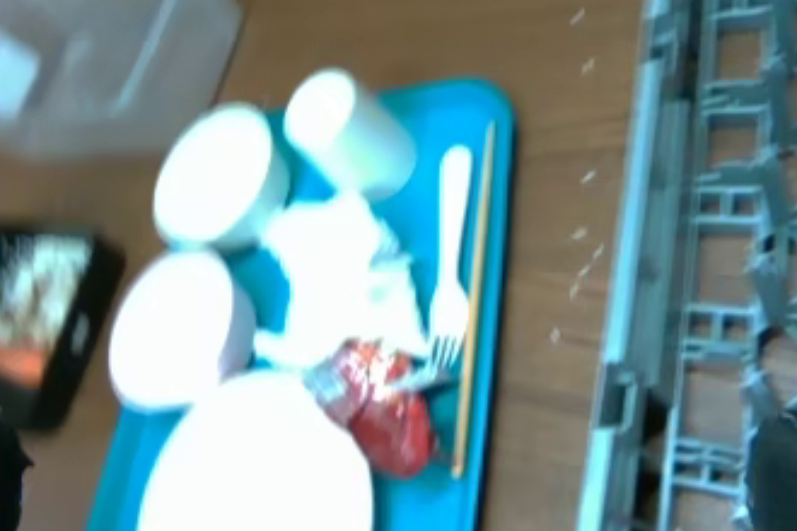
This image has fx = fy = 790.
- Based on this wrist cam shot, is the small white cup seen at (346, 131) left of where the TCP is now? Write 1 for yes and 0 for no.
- 1
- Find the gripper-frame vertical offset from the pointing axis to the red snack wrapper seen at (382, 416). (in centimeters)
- Down: 25.9 centimeters.
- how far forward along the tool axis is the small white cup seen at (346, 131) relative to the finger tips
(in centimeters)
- Approx. 41.8 centimeters.
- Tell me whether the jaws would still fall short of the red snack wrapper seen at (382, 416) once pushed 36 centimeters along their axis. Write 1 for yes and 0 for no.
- 0
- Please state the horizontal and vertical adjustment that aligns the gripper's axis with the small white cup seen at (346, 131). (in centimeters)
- Left: 2.9 centimeters / down: 12.9 centimeters.
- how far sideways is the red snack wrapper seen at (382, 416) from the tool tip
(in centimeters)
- Left: 0.3 centimeters.
